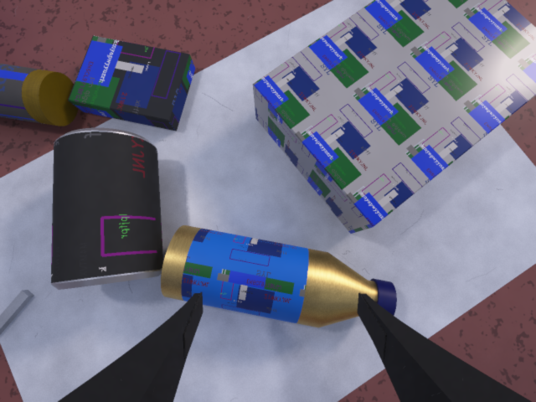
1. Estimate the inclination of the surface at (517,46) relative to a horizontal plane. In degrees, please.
0°
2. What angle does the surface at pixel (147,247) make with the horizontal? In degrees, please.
67°
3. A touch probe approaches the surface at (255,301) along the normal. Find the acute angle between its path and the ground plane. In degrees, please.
56°
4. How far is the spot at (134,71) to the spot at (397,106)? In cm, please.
23.4 centimeters
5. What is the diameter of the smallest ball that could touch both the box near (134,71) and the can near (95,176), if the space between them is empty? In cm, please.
2.8 centimeters
